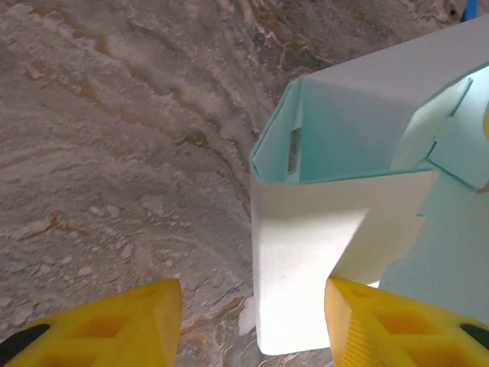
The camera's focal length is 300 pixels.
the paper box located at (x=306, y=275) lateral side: Right.
